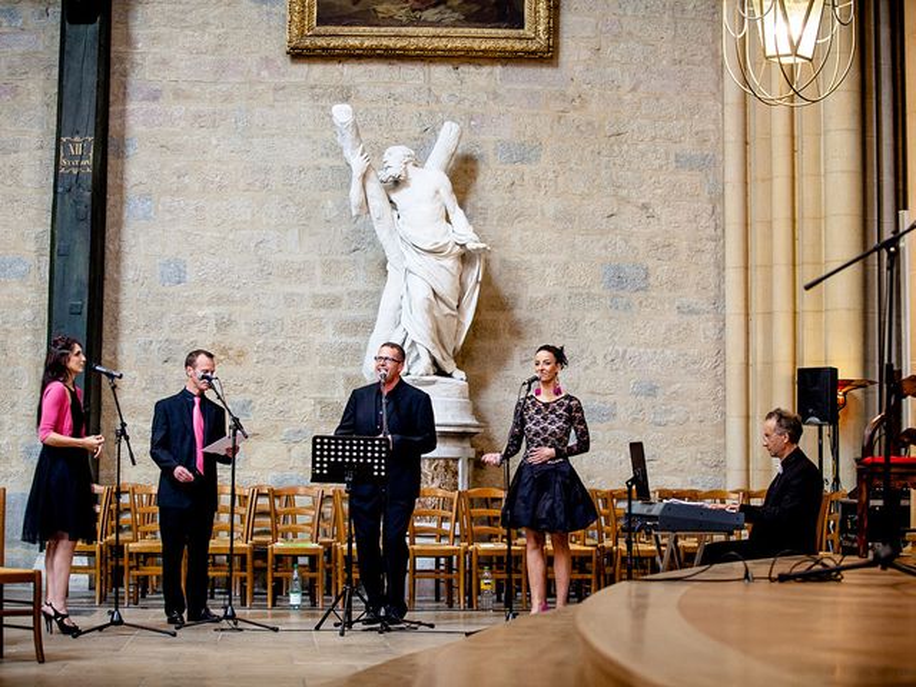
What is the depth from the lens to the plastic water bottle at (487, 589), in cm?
968.8
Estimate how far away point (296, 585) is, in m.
9.062
